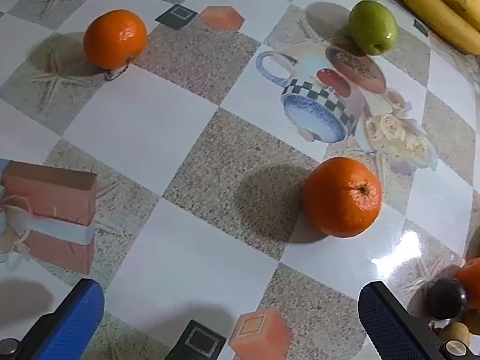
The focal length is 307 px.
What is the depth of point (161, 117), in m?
0.16
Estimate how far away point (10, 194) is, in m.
0.13
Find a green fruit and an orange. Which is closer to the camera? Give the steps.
Green fruit: pixel (371, 27), depth ≈ 18.1 cm
Orange: pixel (343, 197), depth ≈ 13.1 cm
Comparison: 13.1 < 18.1
Closer to the camera: orange
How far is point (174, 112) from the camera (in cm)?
16.5
